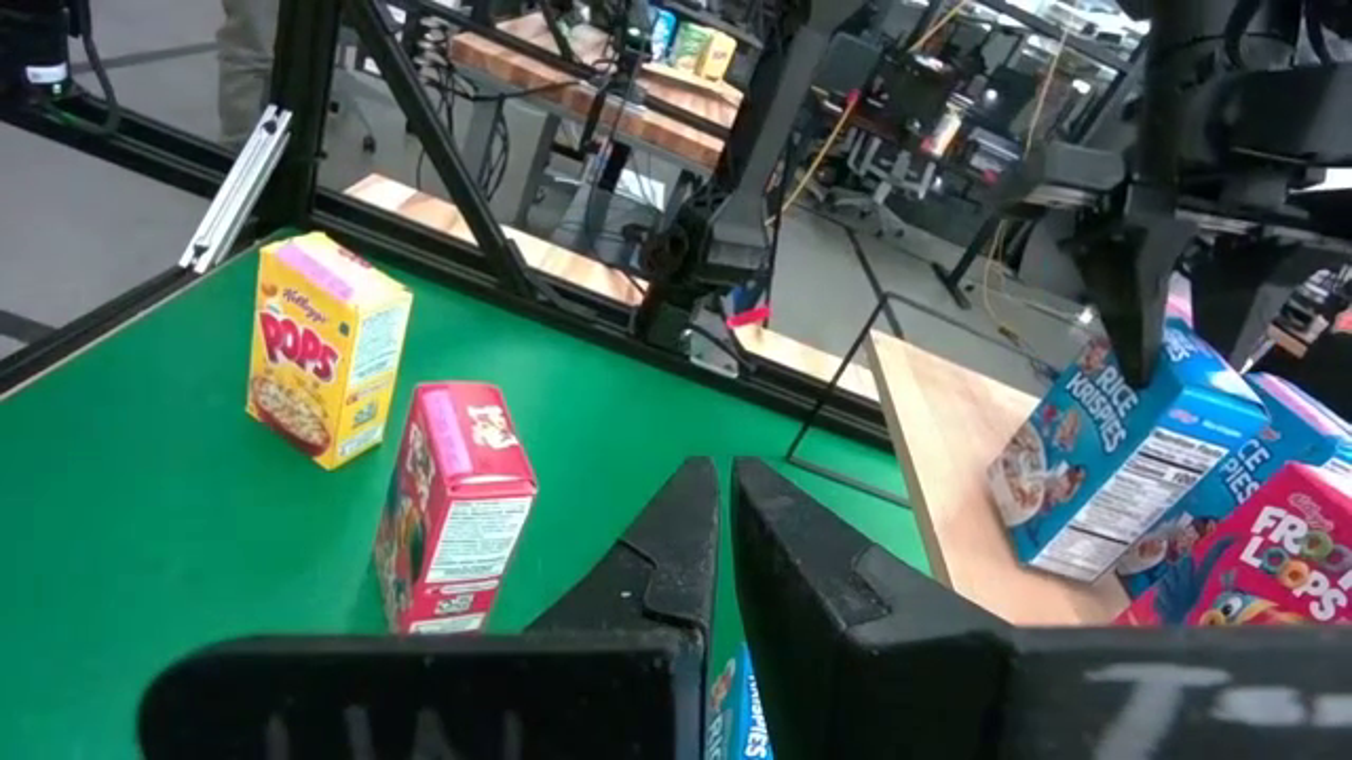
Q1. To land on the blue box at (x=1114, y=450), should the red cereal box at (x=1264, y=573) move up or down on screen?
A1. up

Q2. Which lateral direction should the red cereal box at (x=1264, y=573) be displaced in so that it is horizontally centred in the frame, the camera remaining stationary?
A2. left

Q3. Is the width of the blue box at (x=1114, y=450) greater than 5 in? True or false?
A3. false

